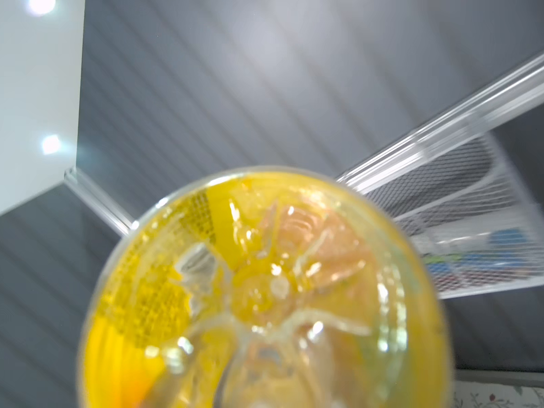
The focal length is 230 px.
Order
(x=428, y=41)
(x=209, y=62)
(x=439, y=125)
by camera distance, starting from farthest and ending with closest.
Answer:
(x=209, y=62) → (x=439, y=125) → (x=428, y=41)

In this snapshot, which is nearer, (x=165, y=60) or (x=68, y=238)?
(x=165, y=60)

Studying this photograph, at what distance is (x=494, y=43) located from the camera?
218 millimetres

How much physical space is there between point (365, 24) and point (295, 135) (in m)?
0.14

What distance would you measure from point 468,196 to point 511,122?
3.49 inches

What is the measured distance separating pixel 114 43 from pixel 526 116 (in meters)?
0.58

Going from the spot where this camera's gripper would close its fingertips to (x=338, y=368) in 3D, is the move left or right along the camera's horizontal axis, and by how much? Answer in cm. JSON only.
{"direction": "right", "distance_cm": 2.8}

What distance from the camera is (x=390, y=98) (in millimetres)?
274

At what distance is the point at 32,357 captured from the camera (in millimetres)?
512

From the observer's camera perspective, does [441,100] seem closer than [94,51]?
Yes

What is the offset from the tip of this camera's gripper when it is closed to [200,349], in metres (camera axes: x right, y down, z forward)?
(-0.029, 0.015, 0.012)

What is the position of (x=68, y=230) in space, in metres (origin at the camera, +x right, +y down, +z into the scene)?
(-0.589, 0.070, 0.642)

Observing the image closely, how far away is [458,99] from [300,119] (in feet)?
0.59

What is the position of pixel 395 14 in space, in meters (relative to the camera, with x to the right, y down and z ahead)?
(0.124, -0.179, 0.231)

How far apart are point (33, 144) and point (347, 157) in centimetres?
68.9

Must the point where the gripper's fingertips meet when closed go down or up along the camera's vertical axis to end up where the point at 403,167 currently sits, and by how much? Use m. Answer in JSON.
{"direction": "up", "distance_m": 0.092}

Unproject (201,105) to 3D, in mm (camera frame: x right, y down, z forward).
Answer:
(-120, -157, 381)

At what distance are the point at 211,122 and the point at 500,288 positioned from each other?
1.348 ft

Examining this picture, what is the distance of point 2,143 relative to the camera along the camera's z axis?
1.473ft

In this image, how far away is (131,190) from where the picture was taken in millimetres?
627

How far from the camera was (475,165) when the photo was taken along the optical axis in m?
0.24

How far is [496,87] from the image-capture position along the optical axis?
0.23 m

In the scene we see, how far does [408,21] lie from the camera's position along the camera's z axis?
0.23 meters

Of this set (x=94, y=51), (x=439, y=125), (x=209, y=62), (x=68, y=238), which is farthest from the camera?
(x=68, y=238)

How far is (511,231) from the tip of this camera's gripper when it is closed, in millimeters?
257

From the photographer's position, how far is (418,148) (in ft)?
0.88

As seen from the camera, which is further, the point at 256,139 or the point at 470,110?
the point at 256,139
